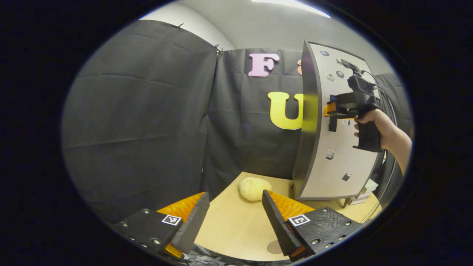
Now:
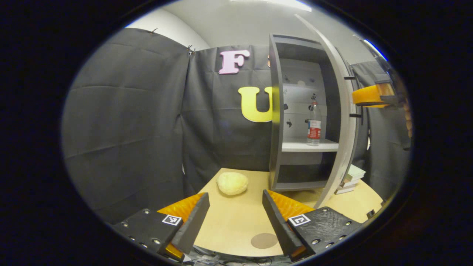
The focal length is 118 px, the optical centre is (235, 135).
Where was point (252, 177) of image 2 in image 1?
[275, 184]
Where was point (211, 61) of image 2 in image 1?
[240, 62]
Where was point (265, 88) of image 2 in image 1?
[295, 95]
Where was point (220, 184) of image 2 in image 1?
[242, 188]
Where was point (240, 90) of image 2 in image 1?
[270, 94]
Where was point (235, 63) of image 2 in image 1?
[264, 66]
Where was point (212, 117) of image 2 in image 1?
[239, 120]
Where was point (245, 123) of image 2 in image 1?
[273, 128]
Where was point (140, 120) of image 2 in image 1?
[164, 116]
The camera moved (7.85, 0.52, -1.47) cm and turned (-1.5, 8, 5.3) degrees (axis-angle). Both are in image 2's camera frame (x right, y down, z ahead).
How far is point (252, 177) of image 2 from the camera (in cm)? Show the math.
Match in image 1: (275, 184)
Lens distortion: too large to triangulate
Estimated depth ≈ 84.0 cm
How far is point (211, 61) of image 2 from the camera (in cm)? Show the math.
Match in image 1: (240, 62)
Lens distortion: too large to triangulate
Estimated depth ≈ 94.4 cm
